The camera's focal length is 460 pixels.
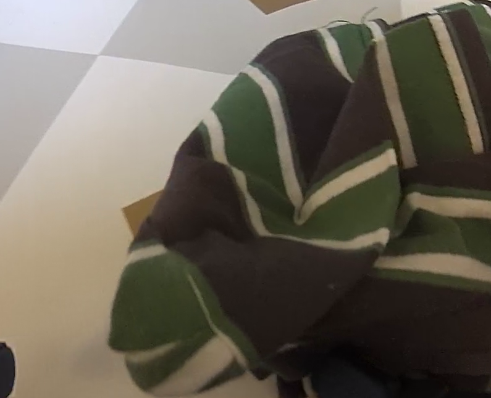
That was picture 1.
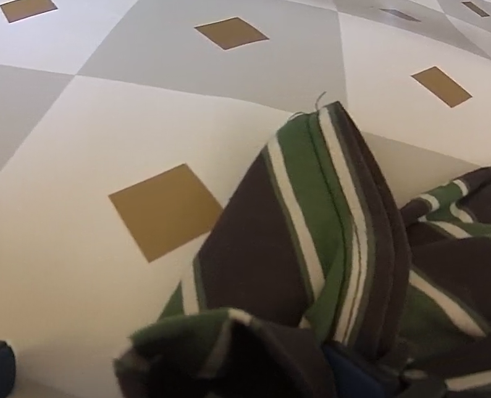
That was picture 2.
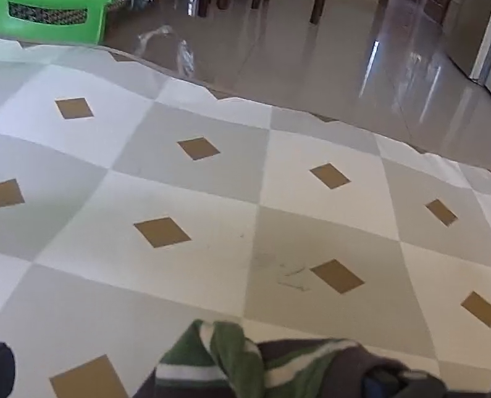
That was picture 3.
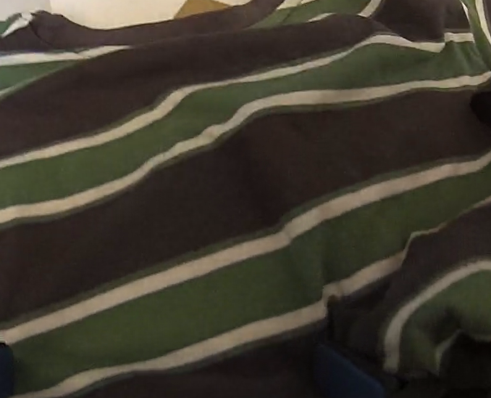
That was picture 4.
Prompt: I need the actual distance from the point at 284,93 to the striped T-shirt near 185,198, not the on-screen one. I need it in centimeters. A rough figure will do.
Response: A straight line from the point at 284,93 to the striped T-shirt near 185,198 would be 6 cm long.

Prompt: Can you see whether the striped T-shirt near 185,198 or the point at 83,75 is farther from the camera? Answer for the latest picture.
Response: Of the striped T-shirt near 185,198 and the point at 83,75, the more distant from the viewpoint is the point at 83,75.

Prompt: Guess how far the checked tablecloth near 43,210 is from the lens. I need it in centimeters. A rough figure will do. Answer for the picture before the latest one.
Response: The camera is separated from the checked tablecloth near 43,210 by 41 cm.

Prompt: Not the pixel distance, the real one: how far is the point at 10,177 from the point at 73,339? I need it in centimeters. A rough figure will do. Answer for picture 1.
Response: The distance from the point at 10,177 to the point at 73,339 is 9 cm.

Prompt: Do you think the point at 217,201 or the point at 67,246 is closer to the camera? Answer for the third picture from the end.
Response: Of the point at 217,201 and the point at 67,246, the camera is closer to the point at 67,246.

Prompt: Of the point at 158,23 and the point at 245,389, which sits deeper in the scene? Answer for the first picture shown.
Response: Given the point at 158,23 and the point at 245,389, the farther one from the lens is the point at 158,23.

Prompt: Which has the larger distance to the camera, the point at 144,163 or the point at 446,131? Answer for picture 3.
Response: Comparing the point at 446,131 and the point at 144,163, the more distant object is the point at 446,131.

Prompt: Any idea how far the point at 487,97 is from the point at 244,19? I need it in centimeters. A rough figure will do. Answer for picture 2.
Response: The distance from the point at 487,97 to the point at 244,19 is 21 cm.

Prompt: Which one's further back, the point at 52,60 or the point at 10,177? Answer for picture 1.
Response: Seen from the camera, of the point at 52,60 and the point at 10,177 the further one is the point at 52,60.

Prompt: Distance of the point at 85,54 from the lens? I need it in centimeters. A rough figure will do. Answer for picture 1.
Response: The image puts the point at 85,54 at a depth of 25 cm.

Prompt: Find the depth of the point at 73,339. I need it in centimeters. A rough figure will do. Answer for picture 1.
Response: The depth of the point at 73,339 is 16 cm.

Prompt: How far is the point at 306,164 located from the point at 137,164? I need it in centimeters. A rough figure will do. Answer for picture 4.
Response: The point at 137,164 lies at a distance from the point at 306,164 of about 6 cm.

